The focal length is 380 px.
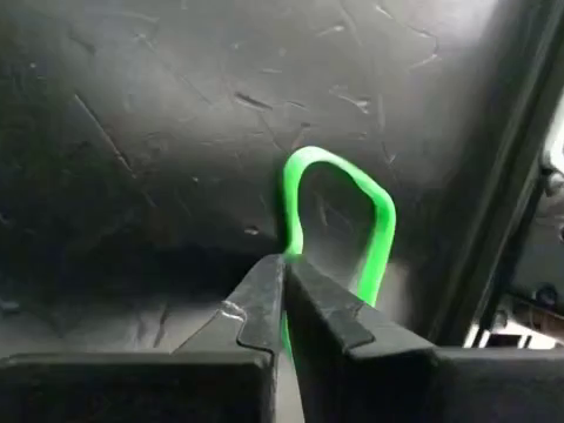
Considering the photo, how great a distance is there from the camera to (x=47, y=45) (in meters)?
0.06

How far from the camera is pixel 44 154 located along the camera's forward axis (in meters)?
0.07

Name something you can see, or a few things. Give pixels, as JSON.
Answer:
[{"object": "green rubber band", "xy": [341, 223]}]

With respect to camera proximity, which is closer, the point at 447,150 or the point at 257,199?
the point at 257,199

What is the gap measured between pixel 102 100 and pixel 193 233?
0.04 meters

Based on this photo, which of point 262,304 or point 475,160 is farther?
point 475,160

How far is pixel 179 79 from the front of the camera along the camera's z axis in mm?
78

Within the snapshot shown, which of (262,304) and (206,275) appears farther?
(206,275)

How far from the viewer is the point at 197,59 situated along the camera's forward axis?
80mm

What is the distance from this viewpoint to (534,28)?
0.15 meters

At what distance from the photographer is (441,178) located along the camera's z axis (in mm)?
141

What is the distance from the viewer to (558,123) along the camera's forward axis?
145 mm

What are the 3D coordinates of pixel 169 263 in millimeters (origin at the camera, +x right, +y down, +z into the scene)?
(-26, 12, 88)

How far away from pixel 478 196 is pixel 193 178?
12.1 cm

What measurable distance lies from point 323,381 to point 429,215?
0.292 feet

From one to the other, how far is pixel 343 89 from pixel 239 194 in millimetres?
41

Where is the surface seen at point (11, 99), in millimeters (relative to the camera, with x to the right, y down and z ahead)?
(-47, -20, 62)

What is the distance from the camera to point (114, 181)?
76mm
